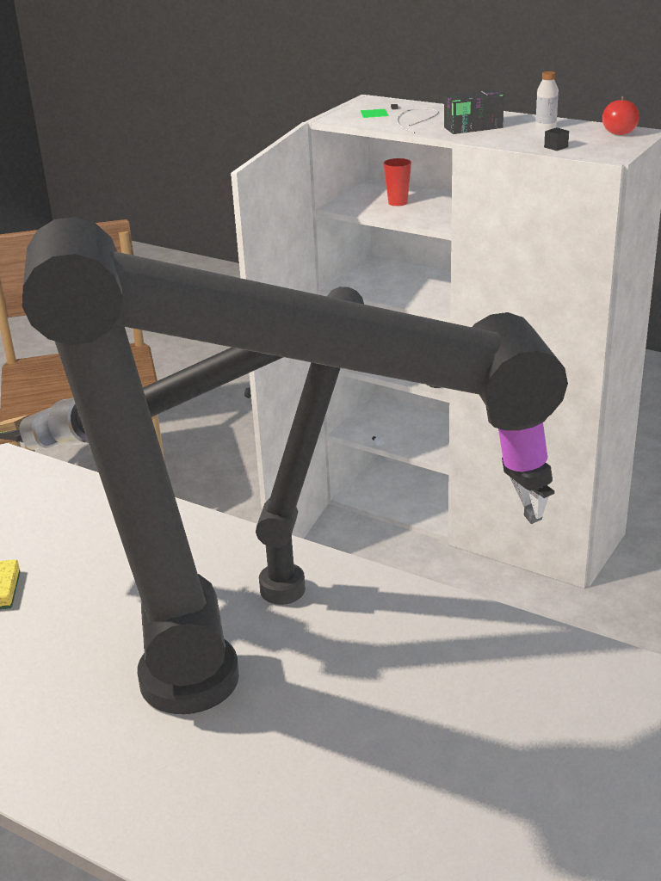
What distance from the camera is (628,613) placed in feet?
9.945

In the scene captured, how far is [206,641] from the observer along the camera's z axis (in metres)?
1.546

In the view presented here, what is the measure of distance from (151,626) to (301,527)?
179.7 cm

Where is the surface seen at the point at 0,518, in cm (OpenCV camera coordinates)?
(-58.1, 13.7, 202.7)

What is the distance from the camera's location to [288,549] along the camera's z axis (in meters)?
1.756

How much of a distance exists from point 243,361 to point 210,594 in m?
0.335

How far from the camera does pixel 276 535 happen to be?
1723 mm

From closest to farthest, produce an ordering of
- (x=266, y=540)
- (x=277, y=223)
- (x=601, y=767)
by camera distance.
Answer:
1. (x=601, y=767)
2. (x=266, y=540)
3. (x=277, y=223)

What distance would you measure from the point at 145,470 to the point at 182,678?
32.6cm

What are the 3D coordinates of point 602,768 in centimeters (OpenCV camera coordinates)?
(35.0, 42.2, 147.8)

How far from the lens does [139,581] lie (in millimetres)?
1515

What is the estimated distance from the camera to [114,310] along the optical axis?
50.50 inches

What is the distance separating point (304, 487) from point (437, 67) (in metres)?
1.832

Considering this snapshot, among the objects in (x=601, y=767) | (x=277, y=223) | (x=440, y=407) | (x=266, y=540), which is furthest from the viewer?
(x=440, y=407)

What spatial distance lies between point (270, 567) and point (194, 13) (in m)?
3.546

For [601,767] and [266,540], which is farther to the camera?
[266,540]

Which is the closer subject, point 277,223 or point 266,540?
point 266,540

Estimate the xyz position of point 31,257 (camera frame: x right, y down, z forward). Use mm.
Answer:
(-334, -204, 1286)

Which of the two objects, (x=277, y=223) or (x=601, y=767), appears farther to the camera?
(x=277, y=223)

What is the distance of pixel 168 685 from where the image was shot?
1.595 m

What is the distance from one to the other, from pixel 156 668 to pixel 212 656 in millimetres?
77

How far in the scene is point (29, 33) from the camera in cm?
524.3

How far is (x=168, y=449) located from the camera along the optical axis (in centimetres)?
384.4
